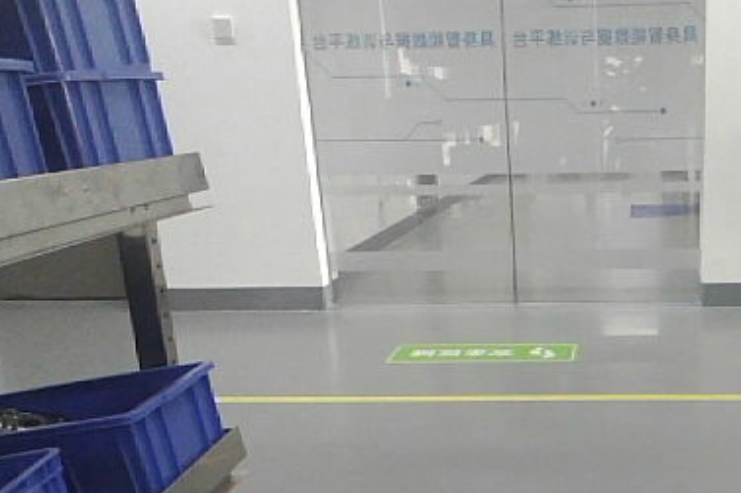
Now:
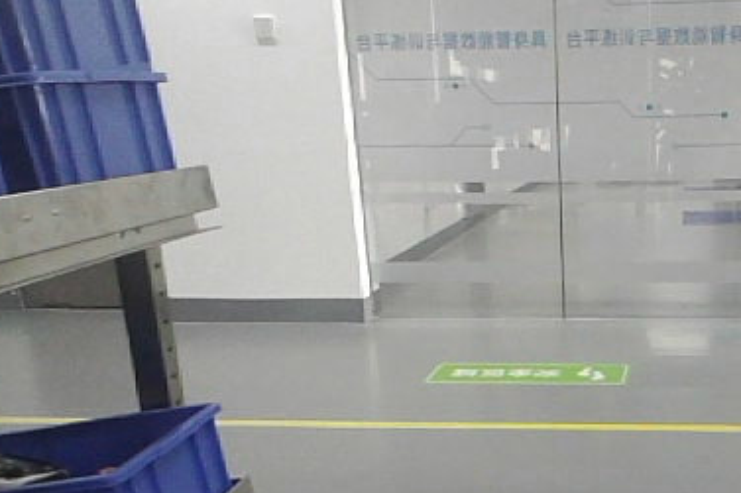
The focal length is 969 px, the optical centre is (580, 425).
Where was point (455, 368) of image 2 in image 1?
[413, 349]
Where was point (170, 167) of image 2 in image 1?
[168, 154]
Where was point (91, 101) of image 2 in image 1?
[106, 96]
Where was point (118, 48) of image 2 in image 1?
[124, 50]
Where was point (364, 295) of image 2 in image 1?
[324, 284]
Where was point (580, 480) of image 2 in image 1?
[534, 442]
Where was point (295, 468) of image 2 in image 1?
[269, 437]
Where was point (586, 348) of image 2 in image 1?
[538, 330]
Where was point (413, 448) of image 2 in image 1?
[378, 419]
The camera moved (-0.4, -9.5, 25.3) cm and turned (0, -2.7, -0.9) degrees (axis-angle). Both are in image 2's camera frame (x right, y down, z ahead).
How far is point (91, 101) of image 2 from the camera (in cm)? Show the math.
In image 1: (106, 96)
Lens distortion: small
Corrected for the turn = (106, 96) rotated by (0, 2.7, 0.9) degrees = (166, 96)
Parallax in x = 166 - 91 = 75 px
Pixels from centre = 166 - 580 = -414 px
Depth = (focal length · move right - pixels from centre · move ahead) / parallax = (969 · (-0.4) - (-414) · 25.3) / 75 = (-387.6 - (-10474.2)) / 75 = 10086.6 / 75 = 134.5 cm
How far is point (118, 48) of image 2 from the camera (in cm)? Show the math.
In image 1: (124, 50)
Lens distortion: small
Corrected for the turn = (124, 50) rotated by (0, 2.7, 0.9) degrees = (184, 51)
Parallax in x = 184 - 118 = 66 px
Pixels from centre = 184 - 580 = -396 px
Depth = (focal length · move right - pixels from centre · move ahead) / parallax = (969 · (-0.4) - (-396) · 25.3) / 66 = (-387.6 - (-10018.8)) / 66 = 9631.2 / 66 = 145.9 cm
